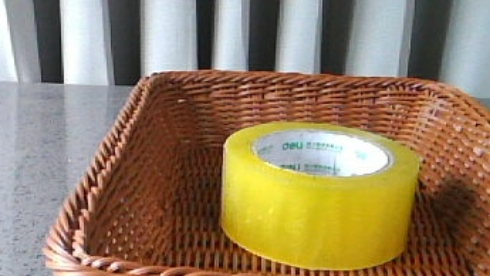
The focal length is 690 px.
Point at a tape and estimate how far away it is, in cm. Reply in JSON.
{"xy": [318, 195], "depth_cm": 35.9}
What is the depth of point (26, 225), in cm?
44.5
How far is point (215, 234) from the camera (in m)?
0.415
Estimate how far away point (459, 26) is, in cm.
75.3
